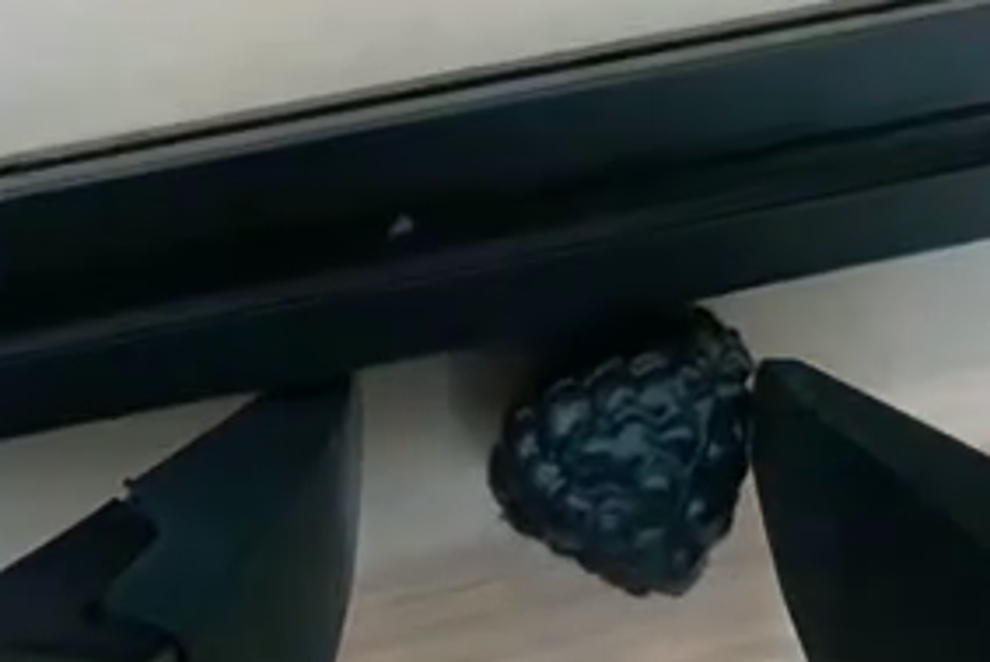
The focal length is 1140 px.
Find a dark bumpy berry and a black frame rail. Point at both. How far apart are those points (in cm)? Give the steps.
Dark bumpy berry: pixel (624, 467), depth ≈ 10.5 cm
Black frame rail: pixel (484, 232), depth ≈ 10.4 cm
Difference in the image plane ≈ 2.5 cm
Depth difference = 10.5 − 10.4 = 0.1 cm
Total distance = √(difference in the image plane² + depth difference²) = √(2.5² + 0.1²) = 2.5 cm
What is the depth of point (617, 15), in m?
0.110
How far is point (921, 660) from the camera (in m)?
0.076
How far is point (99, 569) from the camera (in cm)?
6.4
